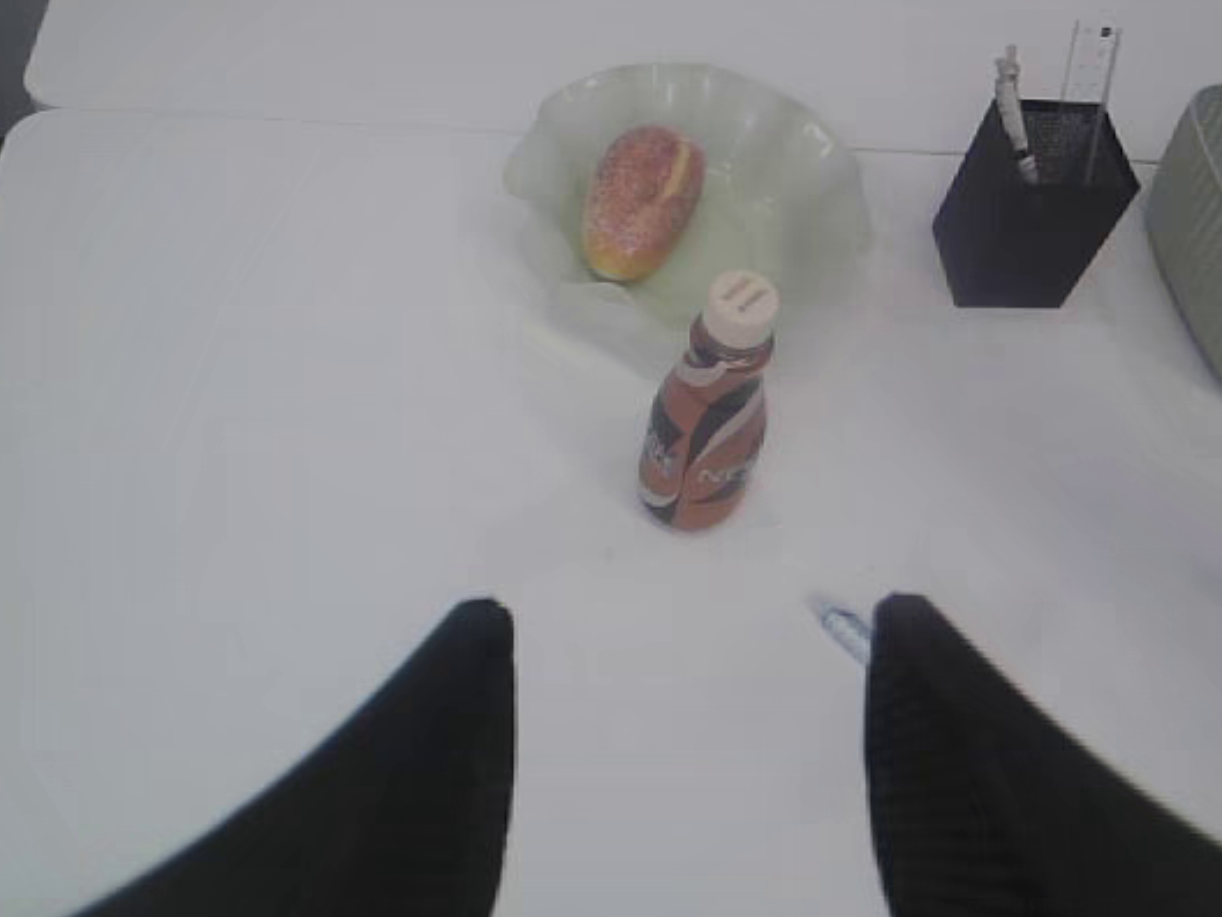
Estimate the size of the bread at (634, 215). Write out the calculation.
Physical size ~ 9.9 cm
Edges: (608, 279), (670, 129)
Size in the image = sqrt((670 - 608)**2 + (279 - 129)**2) = 162 px
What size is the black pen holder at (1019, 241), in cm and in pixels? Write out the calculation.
Physical size ~ 12.9 cm
Edges: (988, 304), (1085, 104)
Size in the image = sqrt((1085 - 988)**2 + (304 - 104)**2) = 222 px
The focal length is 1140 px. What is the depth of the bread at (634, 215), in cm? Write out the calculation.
Depth = focal length * physical size / size in the image = 1140 * 9.9 / 162 = 69.7 cm
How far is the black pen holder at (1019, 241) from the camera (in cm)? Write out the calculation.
Depth = focal length * physical size / size in the image = 1140 * 12.9 / 222 = 66.2 cm
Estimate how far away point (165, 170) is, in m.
0.695
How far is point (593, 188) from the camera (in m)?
0.673
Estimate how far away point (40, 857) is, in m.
0.473
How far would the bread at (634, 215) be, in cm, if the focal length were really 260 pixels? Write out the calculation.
Depth = focal length * physical size / size in the image = 260 * 9.9 / 162 = 15.9 cm
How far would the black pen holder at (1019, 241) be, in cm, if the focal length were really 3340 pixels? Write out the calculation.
Depth = focal length * physical size / size in the image = 3340 * 12.9 / 222 = 194.1 cm
